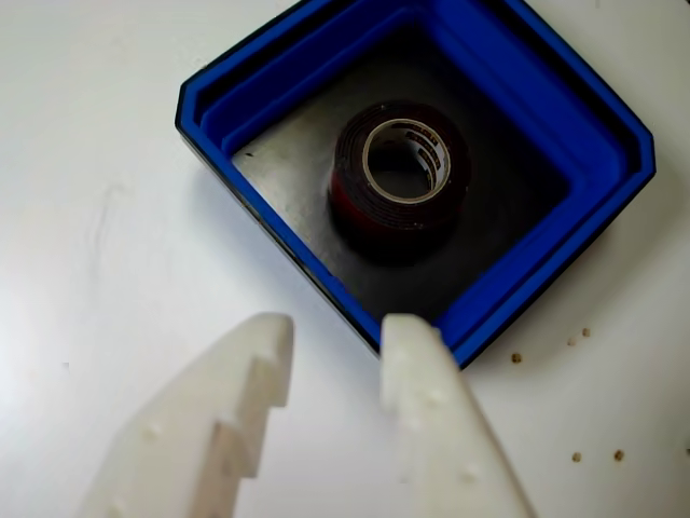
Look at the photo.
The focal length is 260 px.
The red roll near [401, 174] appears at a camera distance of 19 cm.
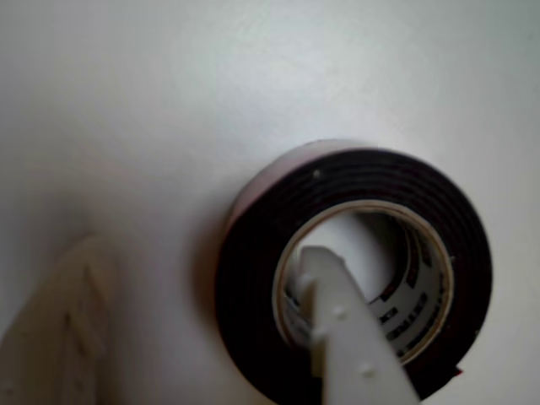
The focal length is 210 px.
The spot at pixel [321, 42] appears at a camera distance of 12 cm.
